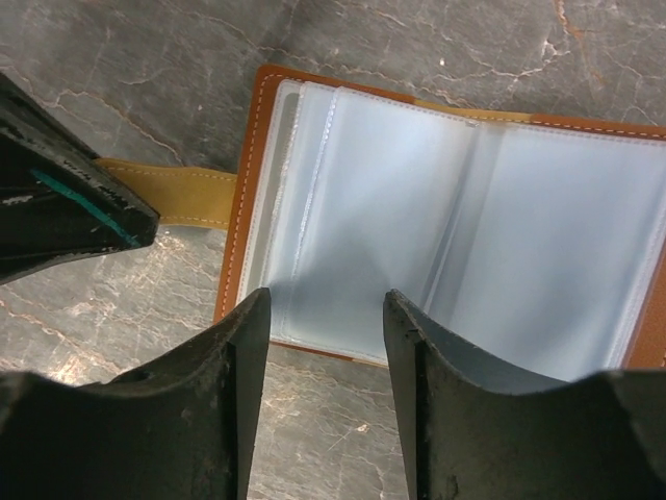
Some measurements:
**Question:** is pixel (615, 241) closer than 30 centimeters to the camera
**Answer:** Yes

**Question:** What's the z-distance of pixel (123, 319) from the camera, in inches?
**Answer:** Approximately 6.6 inches

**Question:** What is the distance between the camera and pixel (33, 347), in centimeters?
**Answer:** Approximately 16.9 centimeters

